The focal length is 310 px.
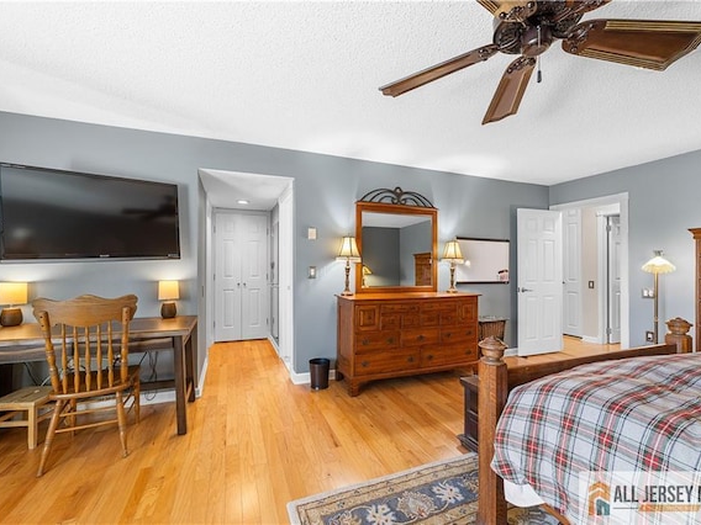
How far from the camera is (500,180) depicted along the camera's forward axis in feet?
14.0

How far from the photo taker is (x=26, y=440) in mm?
2073

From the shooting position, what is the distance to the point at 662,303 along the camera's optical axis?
3.48 metres

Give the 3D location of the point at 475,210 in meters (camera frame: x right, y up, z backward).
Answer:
(1.64, 0.69, -4.09)

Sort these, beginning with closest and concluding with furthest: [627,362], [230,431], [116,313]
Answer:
[627,362] < [116,313] < [230,431]

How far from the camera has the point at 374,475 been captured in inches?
70.7

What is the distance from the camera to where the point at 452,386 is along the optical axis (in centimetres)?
310

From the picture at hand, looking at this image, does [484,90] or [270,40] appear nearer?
[270,40]

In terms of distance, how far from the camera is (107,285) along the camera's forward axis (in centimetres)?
254

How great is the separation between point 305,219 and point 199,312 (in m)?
1.39

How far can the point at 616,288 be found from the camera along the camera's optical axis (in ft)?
15.9

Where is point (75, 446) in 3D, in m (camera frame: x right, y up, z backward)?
(-1.85, -1.24, -2.01)

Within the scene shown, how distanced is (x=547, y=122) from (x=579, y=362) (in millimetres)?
2007

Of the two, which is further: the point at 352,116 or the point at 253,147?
the point at 253,147

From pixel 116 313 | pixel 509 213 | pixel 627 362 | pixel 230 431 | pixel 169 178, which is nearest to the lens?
pixel 627 362

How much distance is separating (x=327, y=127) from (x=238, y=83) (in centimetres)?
84

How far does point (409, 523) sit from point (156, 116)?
3185 mm

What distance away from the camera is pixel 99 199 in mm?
2406

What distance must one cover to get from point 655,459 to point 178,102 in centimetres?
308

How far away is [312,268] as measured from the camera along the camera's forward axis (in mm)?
3234

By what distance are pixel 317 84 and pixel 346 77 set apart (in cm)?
20

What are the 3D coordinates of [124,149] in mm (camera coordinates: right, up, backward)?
(-1966, 978, -2601)

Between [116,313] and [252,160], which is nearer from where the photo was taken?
[116,313]
